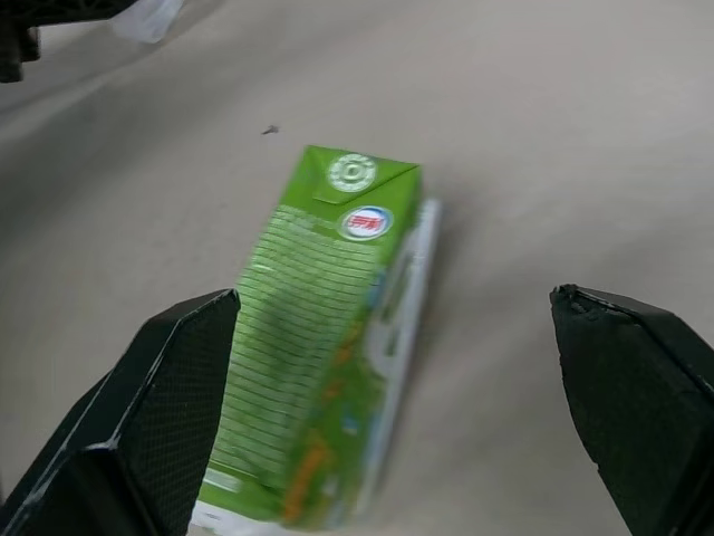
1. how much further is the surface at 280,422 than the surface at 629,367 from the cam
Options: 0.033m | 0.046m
0.033m
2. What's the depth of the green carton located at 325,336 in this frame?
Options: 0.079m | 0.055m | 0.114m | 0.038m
0.114m
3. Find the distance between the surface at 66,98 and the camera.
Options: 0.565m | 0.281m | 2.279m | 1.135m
0.281m
